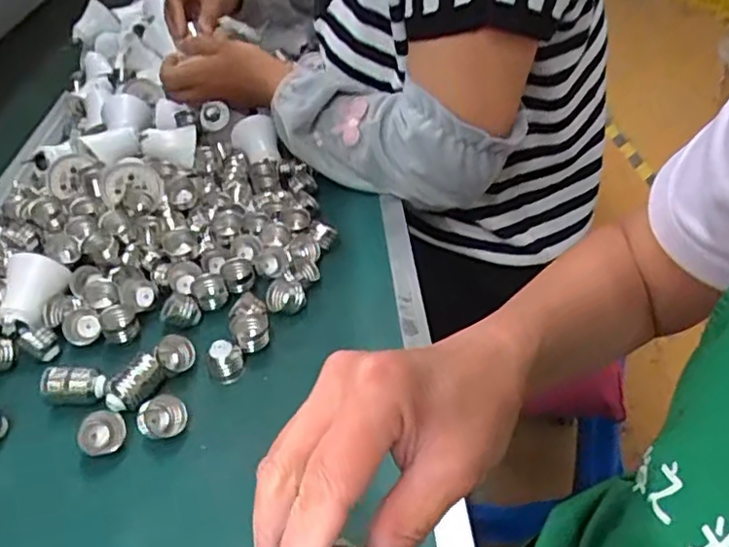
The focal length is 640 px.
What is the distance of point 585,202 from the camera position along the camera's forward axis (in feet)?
2.31

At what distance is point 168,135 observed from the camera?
65.0 cm

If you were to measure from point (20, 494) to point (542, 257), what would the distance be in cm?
52.7

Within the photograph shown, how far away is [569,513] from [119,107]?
0.60 metres

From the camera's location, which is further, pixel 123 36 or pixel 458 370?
pixel 123 36

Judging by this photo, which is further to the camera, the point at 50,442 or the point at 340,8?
the point at 340,8

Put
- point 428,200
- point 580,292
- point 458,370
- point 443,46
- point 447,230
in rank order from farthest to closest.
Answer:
point 447,230, point 428,200, point 443,46, point 580,292, point 458,370

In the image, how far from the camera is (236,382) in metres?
0.45

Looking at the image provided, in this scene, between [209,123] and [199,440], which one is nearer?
[199,440]

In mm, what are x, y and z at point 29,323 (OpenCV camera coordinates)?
(-257, 38, 487)

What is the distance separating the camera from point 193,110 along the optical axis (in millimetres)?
704

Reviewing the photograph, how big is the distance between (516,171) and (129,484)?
46.5 centimetres

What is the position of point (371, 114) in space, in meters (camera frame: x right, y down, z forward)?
(0.006, -0.146, 0.585)

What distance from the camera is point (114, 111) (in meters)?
0.69

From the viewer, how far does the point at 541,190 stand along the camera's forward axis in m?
0.68

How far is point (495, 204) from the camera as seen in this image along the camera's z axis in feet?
2.22

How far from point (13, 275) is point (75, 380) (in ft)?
0.41

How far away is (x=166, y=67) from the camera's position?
2.164 feet

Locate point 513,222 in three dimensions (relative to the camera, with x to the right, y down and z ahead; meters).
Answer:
(0.161, -0.055, 0.686)

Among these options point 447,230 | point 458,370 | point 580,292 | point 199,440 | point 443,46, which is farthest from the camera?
point 447,230

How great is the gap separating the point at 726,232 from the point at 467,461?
0.17 m

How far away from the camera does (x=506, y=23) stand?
484 mm

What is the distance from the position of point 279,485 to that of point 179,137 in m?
0.51
